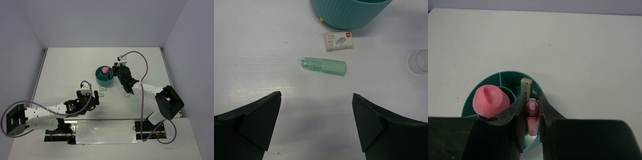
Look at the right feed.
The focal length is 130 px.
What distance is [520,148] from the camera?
93 millimetres

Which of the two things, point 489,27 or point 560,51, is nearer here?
point 560,51

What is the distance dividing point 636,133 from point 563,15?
1.255 feet

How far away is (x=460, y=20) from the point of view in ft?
1.683

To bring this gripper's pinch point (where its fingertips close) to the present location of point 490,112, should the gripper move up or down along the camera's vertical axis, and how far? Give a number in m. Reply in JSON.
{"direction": "down", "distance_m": 0.021}

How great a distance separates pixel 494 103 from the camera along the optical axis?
6.26 inches

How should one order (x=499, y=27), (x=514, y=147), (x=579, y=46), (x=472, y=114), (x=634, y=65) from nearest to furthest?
(x=514, y=147), (x=472, y=114), (x=634, y=65), (x=579, y=46), (x=499, y=27)

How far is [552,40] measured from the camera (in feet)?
1.295

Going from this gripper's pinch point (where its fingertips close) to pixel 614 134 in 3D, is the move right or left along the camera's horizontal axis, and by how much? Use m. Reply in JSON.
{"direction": "right", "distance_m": 0.024}

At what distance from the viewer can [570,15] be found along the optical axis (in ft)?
1.421

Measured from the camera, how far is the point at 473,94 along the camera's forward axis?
0.238 meters

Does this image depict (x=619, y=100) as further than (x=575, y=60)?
No

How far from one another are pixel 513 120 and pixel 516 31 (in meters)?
0.410

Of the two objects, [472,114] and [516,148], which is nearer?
[516,148]

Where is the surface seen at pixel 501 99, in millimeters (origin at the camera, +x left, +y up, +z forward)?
(46, -25, 165)

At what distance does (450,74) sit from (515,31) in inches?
9.64

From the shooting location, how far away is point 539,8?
0.457 meters

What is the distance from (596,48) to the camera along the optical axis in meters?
0.357

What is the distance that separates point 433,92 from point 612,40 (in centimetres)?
52.7

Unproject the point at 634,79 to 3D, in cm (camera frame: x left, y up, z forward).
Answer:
(-22.4, -0.1, 30.2)

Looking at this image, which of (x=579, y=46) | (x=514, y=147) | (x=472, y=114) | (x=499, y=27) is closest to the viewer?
(x=514, y=147)

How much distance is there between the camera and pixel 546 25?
0.426m

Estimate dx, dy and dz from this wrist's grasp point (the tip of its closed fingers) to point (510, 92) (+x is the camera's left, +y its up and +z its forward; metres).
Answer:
(0.036, -0.002, 0.052)

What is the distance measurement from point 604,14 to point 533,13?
235 millimetres

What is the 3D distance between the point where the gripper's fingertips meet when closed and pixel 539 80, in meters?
0.189

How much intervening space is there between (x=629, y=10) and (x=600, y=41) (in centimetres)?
14.5

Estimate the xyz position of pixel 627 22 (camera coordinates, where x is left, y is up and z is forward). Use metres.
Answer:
(-0.264, 0.167, 0.383)
